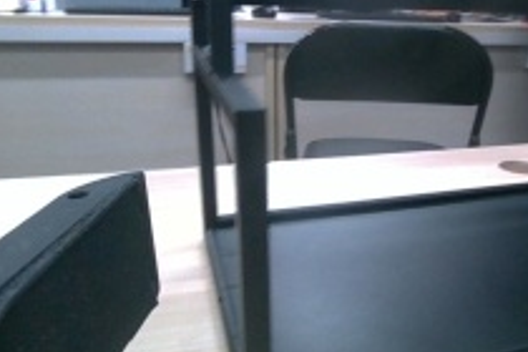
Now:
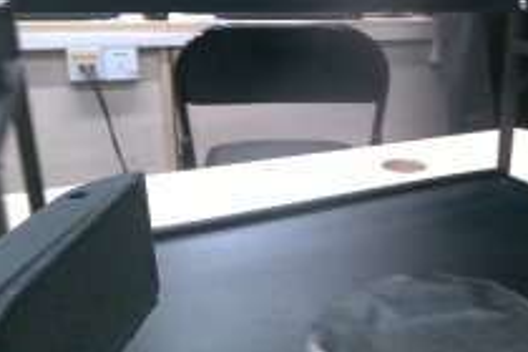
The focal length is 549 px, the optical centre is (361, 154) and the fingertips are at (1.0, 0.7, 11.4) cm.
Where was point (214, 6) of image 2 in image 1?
[357, 2]
